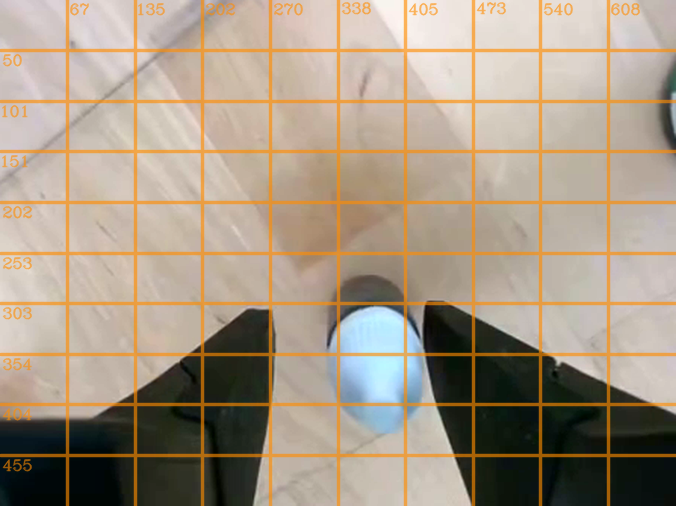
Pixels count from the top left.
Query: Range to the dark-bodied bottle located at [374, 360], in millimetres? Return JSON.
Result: {"value_mm": 79}
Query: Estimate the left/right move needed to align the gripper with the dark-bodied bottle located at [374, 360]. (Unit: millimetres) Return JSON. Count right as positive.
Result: {"right_mm": 1}
